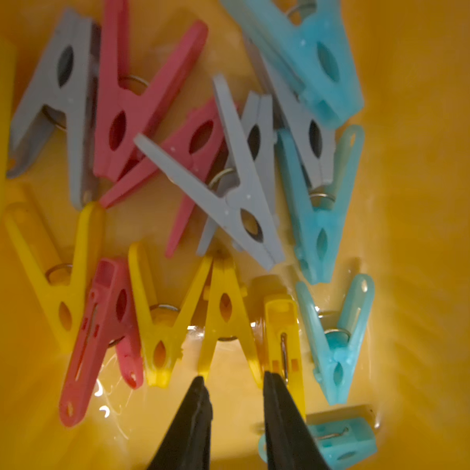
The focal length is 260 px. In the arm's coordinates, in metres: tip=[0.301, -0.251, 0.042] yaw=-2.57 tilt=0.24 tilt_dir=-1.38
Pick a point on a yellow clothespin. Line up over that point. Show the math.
Yellow clothespin: at (225, 321)
Going straight down, the gripper lands at: (222, 343)
Offset right in the picture ≈ 0.000 m
Offset up in the picture ≈ 0.019 m
Picture right, in the arm's axes = (cos(yaw), sin(yaw)) = (cos(-2.57), sin(-2.57)) = (-0.841, -0.541)
Picture up, in the arm's axes = (-sin(yaw), cos(yaw)) = (0.541, -0.841)
Move = offset right × picture right + offset up × picture up = 0.000 × (-0.841, -0.541) + 0.019 × (0.541, -0.841) = (0.010, -0.016) m
Target = tip + move = (0.301, -0.251) + (0.010, -0.016) = (0.311, -0.267) m
Distance to move = √(0.010² + (-0.016)²) = 0.019 m
Lined up before the move (within 0.02 m)? 0.019 < 0.02, so yes
